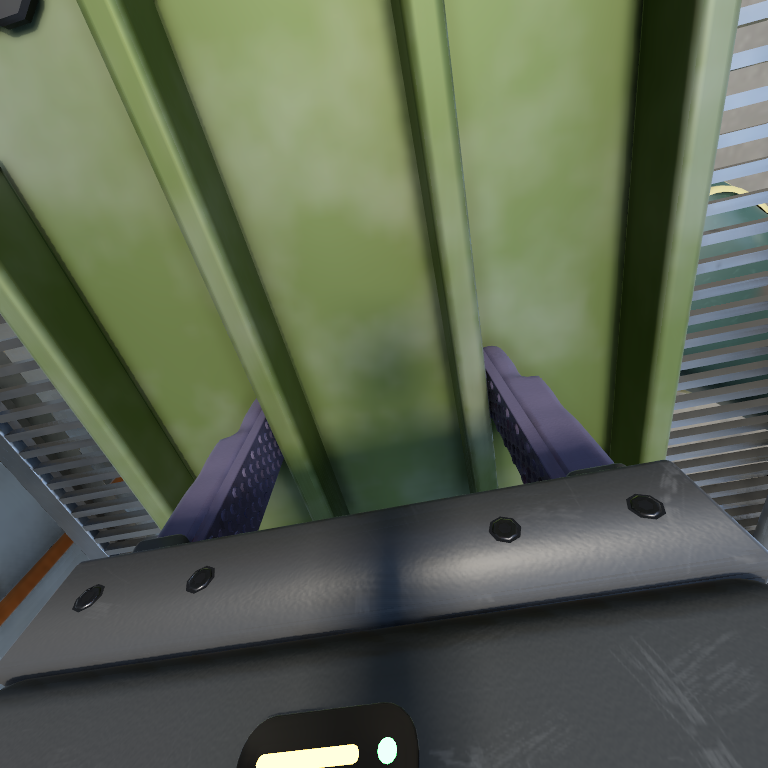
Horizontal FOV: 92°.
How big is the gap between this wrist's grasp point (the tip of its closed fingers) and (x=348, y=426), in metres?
0.022

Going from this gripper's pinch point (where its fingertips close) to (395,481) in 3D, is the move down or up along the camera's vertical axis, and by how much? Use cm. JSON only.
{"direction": "down", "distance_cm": 4.4}

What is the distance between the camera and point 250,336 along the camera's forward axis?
11.6 centimetres

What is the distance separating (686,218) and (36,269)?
0.196 metres

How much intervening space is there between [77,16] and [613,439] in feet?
0.752

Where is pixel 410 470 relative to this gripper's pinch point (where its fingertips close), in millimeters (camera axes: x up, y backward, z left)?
(-38, -20, -15)

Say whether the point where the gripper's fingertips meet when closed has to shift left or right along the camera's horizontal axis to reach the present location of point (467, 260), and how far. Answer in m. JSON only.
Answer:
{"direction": "right", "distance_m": 0.026}

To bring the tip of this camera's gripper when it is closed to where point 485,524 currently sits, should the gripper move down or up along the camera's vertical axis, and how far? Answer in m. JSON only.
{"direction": "down", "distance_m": 0.019}

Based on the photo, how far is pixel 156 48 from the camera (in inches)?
3.60

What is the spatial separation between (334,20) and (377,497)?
175mm

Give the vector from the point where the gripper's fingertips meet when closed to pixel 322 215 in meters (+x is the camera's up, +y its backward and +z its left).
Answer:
(0.059, 0.031, 0.018)

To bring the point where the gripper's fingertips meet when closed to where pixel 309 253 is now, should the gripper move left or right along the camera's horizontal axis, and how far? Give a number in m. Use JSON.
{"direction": "left", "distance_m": 0.024}

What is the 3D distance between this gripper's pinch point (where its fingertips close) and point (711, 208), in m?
0.210

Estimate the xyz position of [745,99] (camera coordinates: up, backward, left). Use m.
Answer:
(0.137, -0.177, -0.175)

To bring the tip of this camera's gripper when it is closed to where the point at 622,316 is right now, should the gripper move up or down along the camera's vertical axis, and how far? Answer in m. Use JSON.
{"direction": "up", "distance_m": 0.028}

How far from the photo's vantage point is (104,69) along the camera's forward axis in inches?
4.07

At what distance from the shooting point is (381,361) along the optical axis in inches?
5.77

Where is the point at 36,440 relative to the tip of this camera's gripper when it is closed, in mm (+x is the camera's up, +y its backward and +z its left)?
(-40, -127, 264)

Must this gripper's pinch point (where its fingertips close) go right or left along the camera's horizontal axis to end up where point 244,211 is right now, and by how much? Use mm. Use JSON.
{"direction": "left", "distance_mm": 44}

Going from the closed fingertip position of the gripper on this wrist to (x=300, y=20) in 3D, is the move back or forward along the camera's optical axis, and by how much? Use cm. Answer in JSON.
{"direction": "back", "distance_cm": 5.4}
